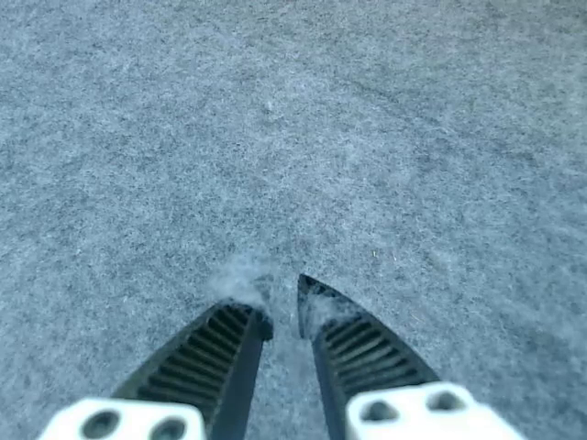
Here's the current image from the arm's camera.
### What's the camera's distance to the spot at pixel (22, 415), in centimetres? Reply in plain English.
Relative to the camera, the spot at pixel (22, 415) sits at a depth of 16.2 centimeters.

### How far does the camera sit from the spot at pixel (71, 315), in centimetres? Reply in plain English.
The camera sees the spot at pixel (71, 315) at a depth of 17.7 centimeters.

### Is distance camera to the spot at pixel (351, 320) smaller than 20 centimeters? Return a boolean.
true

